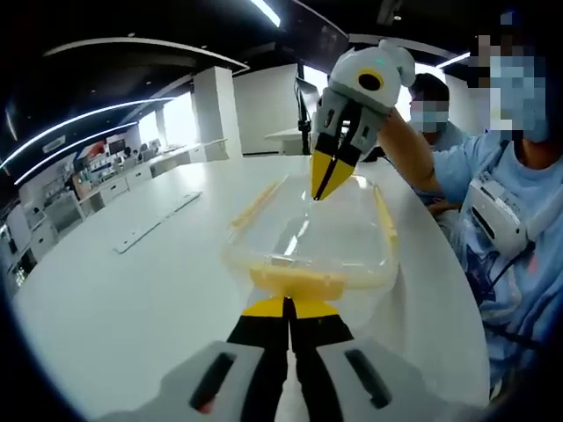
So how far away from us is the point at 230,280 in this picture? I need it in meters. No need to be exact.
0.21 m
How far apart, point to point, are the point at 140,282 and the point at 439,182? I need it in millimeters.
563 mm
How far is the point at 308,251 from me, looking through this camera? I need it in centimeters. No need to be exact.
24 cm
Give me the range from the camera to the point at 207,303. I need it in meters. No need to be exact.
0.18 m
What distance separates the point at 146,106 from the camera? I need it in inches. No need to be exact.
176 in
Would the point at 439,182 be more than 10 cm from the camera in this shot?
Yes
